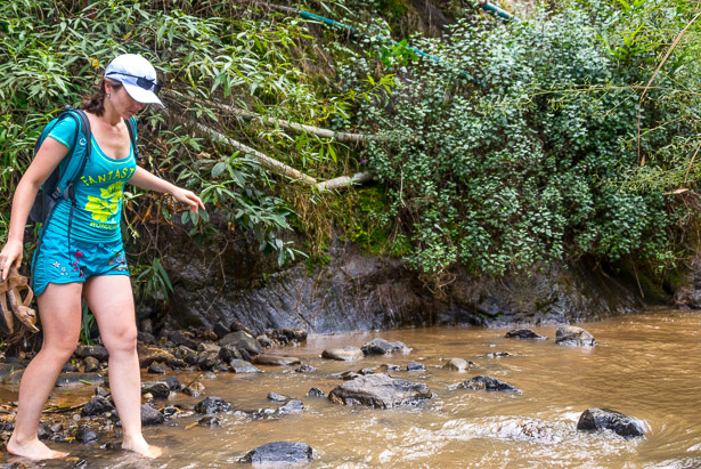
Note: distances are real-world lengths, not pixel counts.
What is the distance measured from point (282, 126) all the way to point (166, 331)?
205 cm

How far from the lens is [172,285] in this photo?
5677 mm

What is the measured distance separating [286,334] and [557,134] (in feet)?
12.4

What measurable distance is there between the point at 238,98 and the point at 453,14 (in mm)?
4579

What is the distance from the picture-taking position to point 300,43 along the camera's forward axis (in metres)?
7.29

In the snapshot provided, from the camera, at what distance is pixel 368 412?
3679 millimetres

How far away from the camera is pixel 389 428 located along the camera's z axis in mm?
3368

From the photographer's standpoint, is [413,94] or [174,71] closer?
[174,71]

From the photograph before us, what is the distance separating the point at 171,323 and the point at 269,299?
97 centimetres

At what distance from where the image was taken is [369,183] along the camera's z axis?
711 centimetres

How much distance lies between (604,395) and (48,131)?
341 centimetres

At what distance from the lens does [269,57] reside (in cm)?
627

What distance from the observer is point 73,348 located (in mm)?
3022

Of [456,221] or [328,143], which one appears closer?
[328,143]

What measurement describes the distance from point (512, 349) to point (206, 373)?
2.57m

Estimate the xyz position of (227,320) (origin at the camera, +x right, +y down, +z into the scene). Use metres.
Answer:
(-1.12, 0.77, 5.95)

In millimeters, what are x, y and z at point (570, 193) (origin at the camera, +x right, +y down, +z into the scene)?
(2381, -455, 7288)

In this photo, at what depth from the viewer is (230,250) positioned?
6.03m

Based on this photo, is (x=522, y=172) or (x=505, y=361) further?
(x=522, y=172)

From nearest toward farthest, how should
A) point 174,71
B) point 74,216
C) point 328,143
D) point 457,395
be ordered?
1. point 74,216
2. point 457,395
3. point 174,71
4. point 328,143

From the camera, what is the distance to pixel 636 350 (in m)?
5.63

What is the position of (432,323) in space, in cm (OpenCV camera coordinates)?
(86, 93, 710)

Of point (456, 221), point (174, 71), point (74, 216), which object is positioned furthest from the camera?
point (456, 221)
